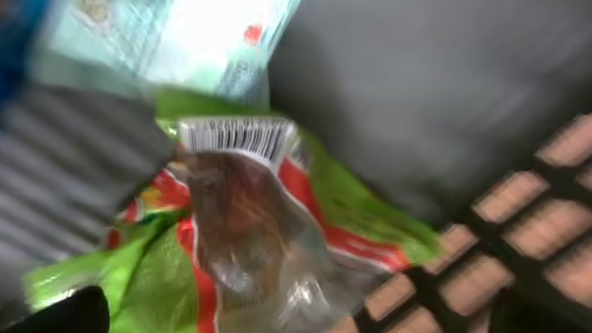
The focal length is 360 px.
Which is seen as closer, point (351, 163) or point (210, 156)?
point (210, 156)

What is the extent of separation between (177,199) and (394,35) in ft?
0.401

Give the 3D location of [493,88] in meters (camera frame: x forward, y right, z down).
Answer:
(0.169, 0.092, -0.036)

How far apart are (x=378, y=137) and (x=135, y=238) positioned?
4.85 inches

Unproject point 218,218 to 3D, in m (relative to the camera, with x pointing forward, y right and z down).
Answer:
(0.152, -0.033, 0.022)

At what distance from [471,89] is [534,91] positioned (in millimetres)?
30

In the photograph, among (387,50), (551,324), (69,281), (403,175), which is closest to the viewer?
(551,324)

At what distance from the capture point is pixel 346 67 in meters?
0.163

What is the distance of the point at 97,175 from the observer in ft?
0.560

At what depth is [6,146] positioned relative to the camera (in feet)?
0.526

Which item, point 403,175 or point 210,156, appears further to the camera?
point 403,175

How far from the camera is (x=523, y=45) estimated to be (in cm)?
16.2

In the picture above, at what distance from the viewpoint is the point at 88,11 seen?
0.376 ft

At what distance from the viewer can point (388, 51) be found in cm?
16.2

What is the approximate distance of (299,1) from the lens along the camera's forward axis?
15.1cm

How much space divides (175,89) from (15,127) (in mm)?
86

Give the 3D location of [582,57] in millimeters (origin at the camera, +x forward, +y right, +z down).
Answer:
(163, 129, -49)

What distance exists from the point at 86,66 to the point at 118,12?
2.3 cm

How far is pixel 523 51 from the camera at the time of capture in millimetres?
163

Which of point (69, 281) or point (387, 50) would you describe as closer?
point (69, 281)

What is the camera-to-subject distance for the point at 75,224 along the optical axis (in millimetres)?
179

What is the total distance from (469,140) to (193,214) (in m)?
0.135

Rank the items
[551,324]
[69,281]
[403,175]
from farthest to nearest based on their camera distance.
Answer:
[403,175]
[69,281]
[551,324]
